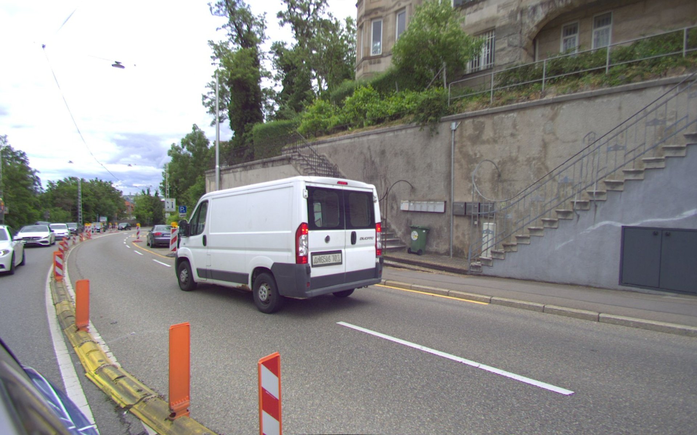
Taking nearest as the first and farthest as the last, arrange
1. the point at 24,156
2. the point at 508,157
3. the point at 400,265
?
the point at 400,265
the point at 508,157
the point at 24,156

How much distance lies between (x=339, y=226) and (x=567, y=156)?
6.85 meters

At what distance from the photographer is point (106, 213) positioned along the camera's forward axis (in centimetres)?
7925

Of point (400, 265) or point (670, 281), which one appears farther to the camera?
point (670, 281)

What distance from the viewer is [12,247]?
11.1 meters

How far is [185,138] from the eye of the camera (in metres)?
27.7

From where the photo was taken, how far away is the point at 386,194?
6.49 metres

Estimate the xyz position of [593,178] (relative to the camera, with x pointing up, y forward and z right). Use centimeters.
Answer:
(85, 836, 578)

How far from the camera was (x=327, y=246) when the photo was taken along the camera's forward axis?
490cm

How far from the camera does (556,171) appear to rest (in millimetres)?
8907

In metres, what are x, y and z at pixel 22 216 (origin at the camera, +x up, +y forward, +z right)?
(0.00, 43.15, -38.18)

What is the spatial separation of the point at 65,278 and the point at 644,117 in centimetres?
1359

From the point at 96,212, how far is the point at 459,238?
8898 centimetres

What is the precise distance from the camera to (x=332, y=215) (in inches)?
191

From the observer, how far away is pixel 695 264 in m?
6.04

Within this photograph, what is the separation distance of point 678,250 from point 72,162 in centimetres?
5196

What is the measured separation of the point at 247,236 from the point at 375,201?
2.30 metres

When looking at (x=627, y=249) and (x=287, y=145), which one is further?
(x=287, y=145)

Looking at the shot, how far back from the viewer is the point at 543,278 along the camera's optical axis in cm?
776

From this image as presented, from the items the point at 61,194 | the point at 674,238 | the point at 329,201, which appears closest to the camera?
the point at 329,201

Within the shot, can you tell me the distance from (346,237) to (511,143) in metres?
6.85

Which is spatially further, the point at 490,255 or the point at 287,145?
the point at 287,145

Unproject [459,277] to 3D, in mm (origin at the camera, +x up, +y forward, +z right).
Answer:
(-1424, 8718, 2810)
